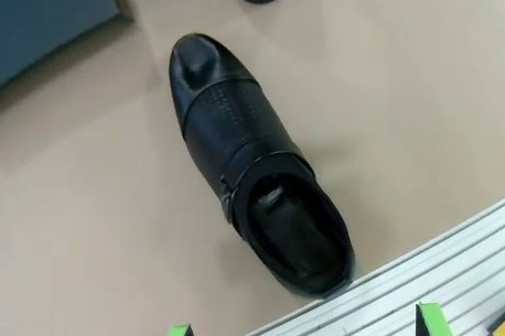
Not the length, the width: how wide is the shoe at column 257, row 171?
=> 7.5 cm.
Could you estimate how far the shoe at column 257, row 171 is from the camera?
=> 29.4 cm.
